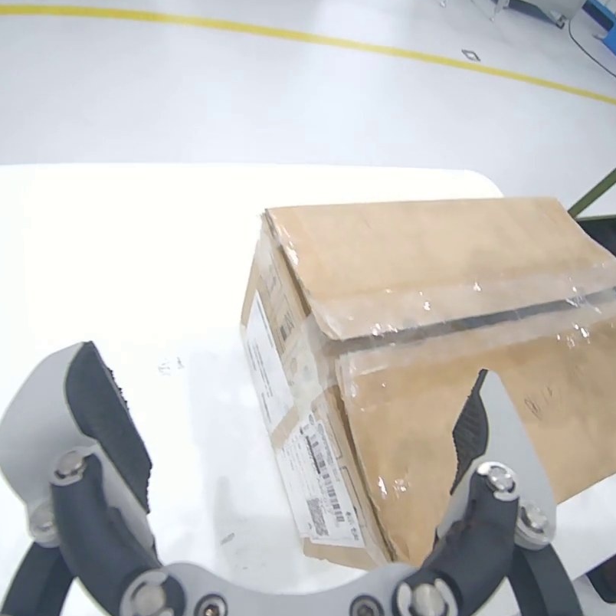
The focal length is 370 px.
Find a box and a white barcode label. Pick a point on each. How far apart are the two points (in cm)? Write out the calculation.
Box: pixel (375, 316), depth ≈ 21.8 cm
White barcode label: pixel (323, 510), depth ≈ 25.3 cm
Gap across the image ≈ 13.3 cm
Depth gap = 25.3 − 21.8 = 3.5 cm
Straight-line distance = √(gap across the image² + depth gap²) = √(13.3² + 3.5²) = 13.8 cm
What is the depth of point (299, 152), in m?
1.520
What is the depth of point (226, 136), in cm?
145.0
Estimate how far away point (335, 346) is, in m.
0.209
